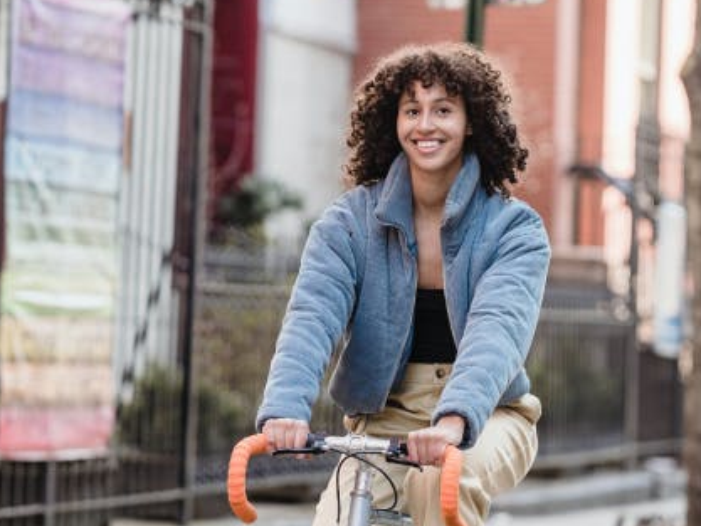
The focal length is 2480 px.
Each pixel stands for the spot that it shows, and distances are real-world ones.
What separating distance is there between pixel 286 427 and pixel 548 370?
42.1ft

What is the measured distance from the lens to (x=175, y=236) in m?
12.7

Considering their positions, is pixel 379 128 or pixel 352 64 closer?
pixel 379 128

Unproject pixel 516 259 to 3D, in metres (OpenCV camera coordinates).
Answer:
(0.39, -0.01, 5.77)

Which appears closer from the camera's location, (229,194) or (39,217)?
(39,217)

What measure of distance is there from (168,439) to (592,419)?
6.70 m

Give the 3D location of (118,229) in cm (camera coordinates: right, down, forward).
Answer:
(-110, -16, 1169)

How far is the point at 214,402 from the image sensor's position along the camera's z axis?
13.5 m

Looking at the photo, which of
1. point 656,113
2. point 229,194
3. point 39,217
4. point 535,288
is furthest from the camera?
point 656,113

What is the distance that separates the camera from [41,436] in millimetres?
11295

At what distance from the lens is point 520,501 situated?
16.6m

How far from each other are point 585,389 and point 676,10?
754cm

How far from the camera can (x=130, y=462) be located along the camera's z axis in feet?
40.8

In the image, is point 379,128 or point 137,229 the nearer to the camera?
point 379,128

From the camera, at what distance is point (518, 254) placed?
579 centimetres

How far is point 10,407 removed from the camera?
11113 millimetres

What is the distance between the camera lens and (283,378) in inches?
216

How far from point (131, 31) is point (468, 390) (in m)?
8.41

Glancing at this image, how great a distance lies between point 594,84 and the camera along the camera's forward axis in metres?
22.9

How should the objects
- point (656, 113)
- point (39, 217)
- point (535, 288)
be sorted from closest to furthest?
point (535, 288) → point (39, 217) → point (656, 113)

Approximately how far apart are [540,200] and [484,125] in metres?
16.1

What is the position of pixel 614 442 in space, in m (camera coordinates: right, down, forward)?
(2.05, 1.40, 19.27)

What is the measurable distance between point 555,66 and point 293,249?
15.5ft
